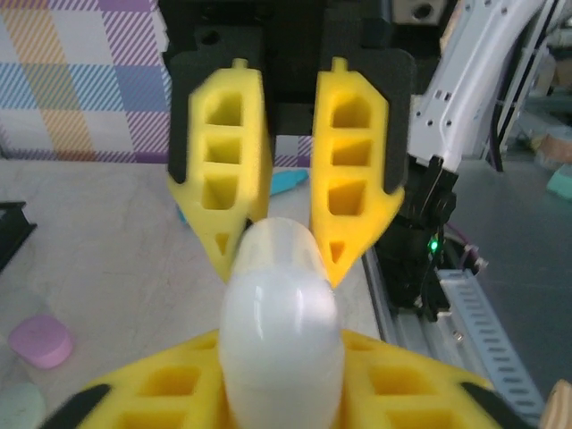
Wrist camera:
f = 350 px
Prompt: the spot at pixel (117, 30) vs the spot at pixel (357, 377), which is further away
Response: The spot at pixel (117, 30).

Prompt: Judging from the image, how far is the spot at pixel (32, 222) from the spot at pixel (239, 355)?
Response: 59.5 centimeters.

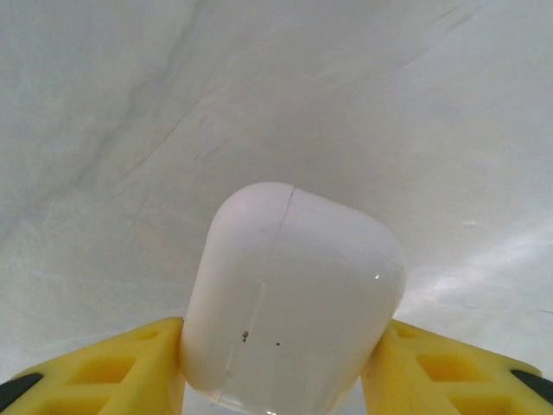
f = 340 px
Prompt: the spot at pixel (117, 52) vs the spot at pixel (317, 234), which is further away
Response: The spot at pixel (117, 52).

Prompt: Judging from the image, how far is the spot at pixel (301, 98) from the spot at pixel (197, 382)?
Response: 8.7 centimeters.

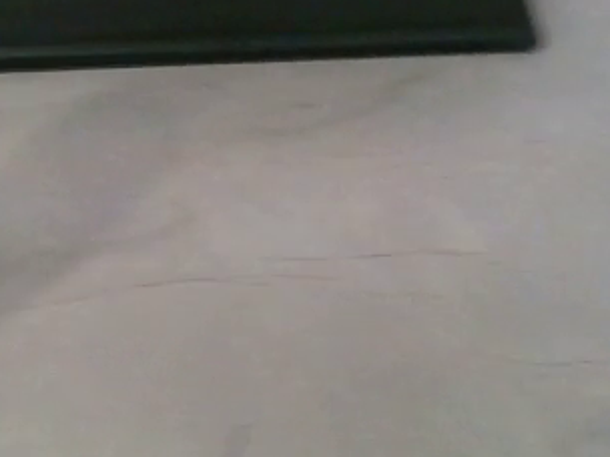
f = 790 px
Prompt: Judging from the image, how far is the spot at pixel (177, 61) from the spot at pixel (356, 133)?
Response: 6.7 centimeters.

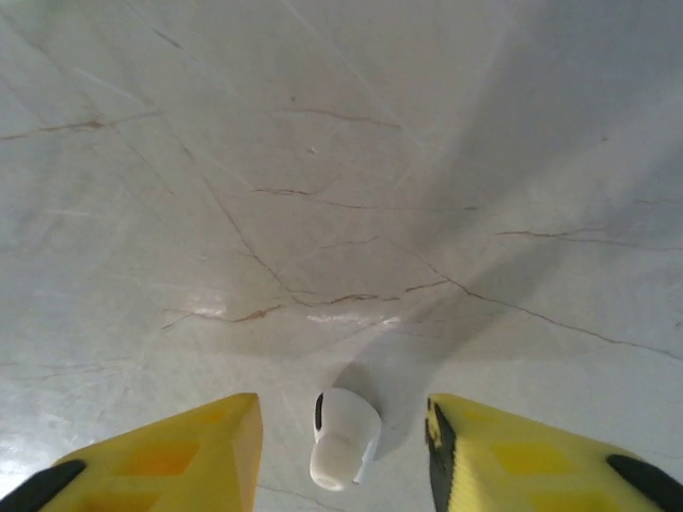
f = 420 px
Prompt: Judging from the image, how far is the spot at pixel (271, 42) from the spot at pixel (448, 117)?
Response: 3.7 centimeters.

